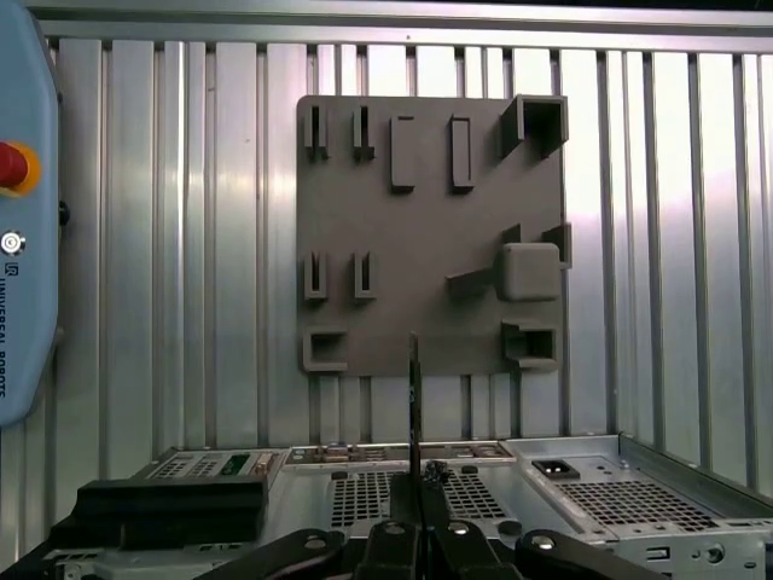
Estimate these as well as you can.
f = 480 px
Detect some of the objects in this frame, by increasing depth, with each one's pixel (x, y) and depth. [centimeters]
black plastic part: [391, 551], 9.9 cm
black plastic part: [312, 552], 10.3 cm
black plastic part: [125, 514], 21.6 cm
black plastic part: [513, 528], 21.7 cm
black plastic part: [476, 283], 28.6 cm
black plastic part: [553, 469], 33.4 cm
black plastic part: [559, 236], 34.4 cm
black plastic part: [324, 349], 34.5 cm
black plastic part: [364, 139], 35.3 cm
black plastic part: [315, 266], 35.5 cm
black plastic part: [315, 129], 35.5 cm
black plastic part: [364, 265], 35.6 cm
black plastic part: [524, 346], 35.8 cm
black plastic part: [402, 134], 36.1 cm
black plastic part: [461, 166], 36.2 cm
black plastic part: [542, 120], 36.7 cm
gray plastic fixture board: [439, 220], 37.0 cm

